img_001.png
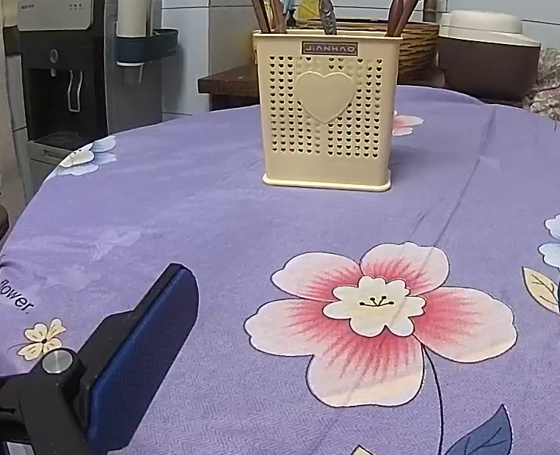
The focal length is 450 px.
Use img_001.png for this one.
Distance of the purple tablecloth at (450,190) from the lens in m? Around 0.438 m
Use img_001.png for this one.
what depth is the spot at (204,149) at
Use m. Around 0.567 m
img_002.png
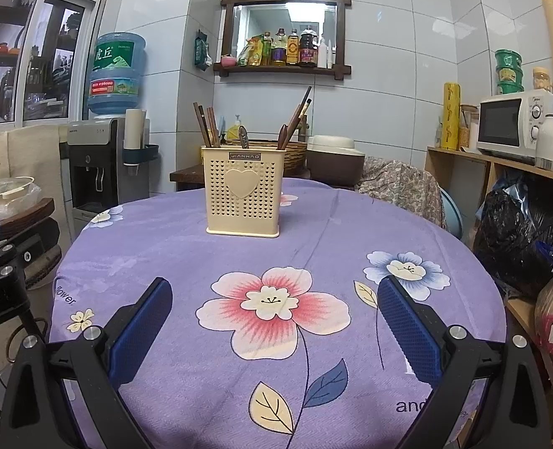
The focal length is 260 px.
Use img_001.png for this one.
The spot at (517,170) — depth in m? Around 0.473 m
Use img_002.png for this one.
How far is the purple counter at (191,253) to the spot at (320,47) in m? Around 1.267 m
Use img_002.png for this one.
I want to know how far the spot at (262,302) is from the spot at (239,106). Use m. Around 1.332 m
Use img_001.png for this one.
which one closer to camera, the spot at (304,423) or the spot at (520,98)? The spot at (304,423)
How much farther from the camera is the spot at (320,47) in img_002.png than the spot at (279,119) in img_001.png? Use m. 0.672 m
